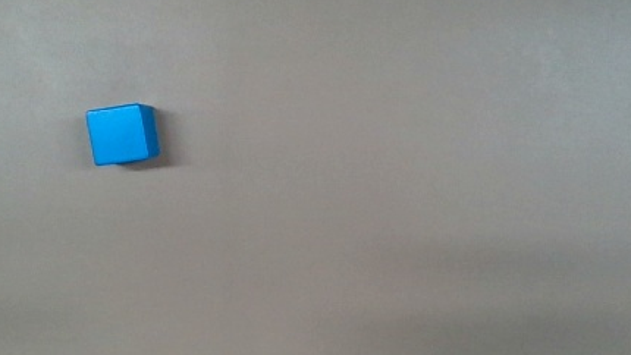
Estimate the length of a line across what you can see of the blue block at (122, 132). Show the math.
Actual span: about 5.0 cm
Edge pixels: (118, 105), (127, 162)
Span in the image = sqrt((127 - 118)^2 + (162 - 105)^2) = 58 px
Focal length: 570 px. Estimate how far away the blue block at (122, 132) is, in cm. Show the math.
Distance from the camera = focal length * actual span / span in the image = 570 * 5.0 / 58 = 49.1 cm
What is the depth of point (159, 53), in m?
0.53
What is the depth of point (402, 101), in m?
0.53
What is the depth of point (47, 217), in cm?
55.9
